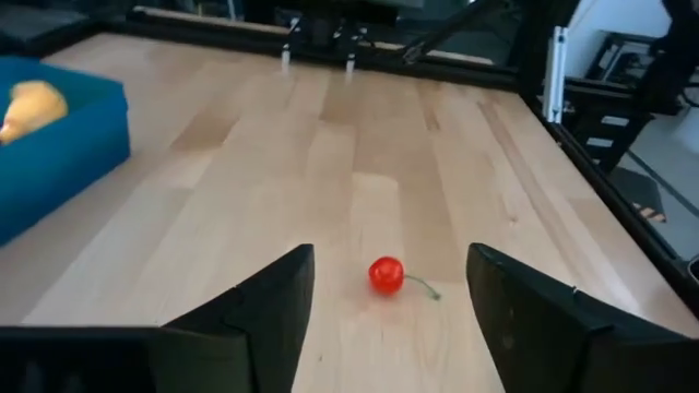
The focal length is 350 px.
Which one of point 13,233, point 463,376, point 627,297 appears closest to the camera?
point 463,376

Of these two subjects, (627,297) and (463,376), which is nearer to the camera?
(463,376)

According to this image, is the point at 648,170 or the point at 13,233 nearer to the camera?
the point at 13,233

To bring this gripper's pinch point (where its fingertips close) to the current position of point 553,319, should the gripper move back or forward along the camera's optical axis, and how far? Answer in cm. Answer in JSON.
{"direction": "back", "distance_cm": 4.6}

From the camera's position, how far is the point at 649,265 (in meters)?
0.32

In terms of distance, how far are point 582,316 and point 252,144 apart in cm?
36.0

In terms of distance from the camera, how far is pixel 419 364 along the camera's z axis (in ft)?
0.71

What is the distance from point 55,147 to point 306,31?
43.5 centimetres

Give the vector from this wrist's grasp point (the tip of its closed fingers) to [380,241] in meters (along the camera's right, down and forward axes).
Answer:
(0.013, 0.016, 0.185)

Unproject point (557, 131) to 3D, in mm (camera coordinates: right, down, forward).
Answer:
(298, -100, 510)

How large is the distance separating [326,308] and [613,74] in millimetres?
3510

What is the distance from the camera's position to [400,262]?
0.25 m

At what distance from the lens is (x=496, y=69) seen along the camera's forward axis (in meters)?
0.64

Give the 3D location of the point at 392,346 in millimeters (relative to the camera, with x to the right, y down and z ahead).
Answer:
(25, 93, 224)

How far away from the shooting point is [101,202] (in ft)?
0.94

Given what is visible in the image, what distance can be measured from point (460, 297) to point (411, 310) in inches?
1.62

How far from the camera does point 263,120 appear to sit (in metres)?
0.42

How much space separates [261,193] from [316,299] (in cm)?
12.1

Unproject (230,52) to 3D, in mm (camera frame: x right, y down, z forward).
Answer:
(-201, -243, 580)

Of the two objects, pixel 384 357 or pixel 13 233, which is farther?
pixel 13 233

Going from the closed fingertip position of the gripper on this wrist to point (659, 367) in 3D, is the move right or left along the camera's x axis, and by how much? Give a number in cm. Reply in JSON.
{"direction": "right", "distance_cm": 2.7}

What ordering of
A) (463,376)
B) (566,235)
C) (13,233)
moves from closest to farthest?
1. (463,376)
2. (13,233)
3. (566,235)

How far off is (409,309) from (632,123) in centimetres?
63.3

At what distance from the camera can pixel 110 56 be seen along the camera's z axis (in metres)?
0.51

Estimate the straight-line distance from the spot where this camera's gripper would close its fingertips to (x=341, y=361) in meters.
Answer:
0.13

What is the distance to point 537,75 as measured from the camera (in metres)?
0.59

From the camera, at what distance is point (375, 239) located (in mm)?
295
